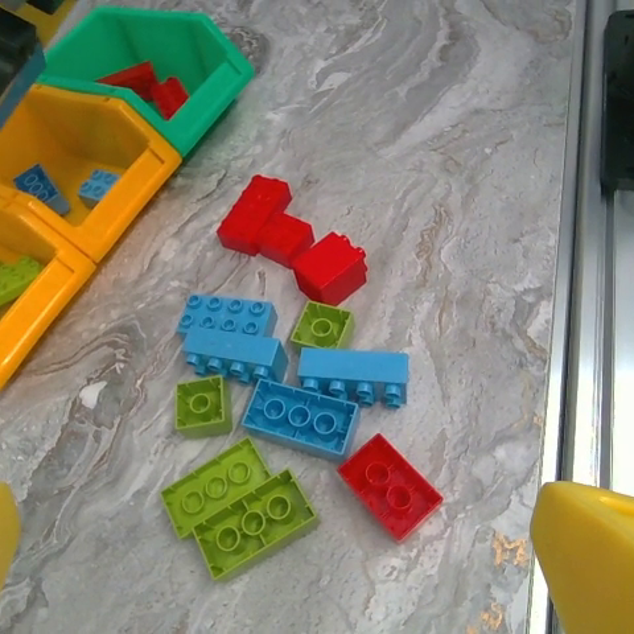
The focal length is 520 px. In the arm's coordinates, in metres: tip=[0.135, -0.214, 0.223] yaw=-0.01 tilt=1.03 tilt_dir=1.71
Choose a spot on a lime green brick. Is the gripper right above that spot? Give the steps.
Lime green brick: at (325, 326)
Going straight down, the gripper lands at: (374, 600)
Gap right in the picture ≈ -0.013 m
Gap up in the picture ≈ 0.158 m
Picture right, in the arm's axes = (cos(yaw), sin(yaw)) = (cos(-0.01), sin(-0.01)) = (1.000, -0.010)
Picture up, in the arm's axes = (-sin(yaw), cos(yaw)) = (0.010, 1.000)
Move = gap right × picture right + gap up × picture up = -0.013 × (1.000, -0.010) + 0.158 × (0.010, 1.000) = (-0.011, 0.158) m
Target = tip + move = (0.135, -0.214) + (-0.011, 0.158) = (0.124, -0.056) m
Length of the move = √((-0.011)² + 0.158²) = 0.158 m
Lined up (within 0.02 m)? 0.158 ≥ 0.02, so no
